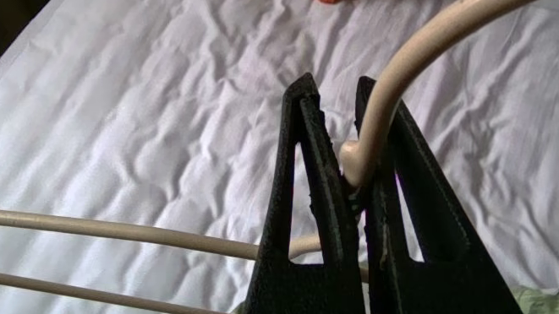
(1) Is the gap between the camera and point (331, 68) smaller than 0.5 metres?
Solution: no
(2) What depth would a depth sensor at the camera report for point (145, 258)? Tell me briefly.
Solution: Roughly 0.660 metres from the viewpoint.
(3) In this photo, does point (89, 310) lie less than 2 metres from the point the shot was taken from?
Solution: yes
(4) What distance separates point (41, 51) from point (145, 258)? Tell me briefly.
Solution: ~0.359 metres
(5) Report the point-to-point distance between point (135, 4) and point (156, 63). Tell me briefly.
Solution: It's about 0.120 metres.
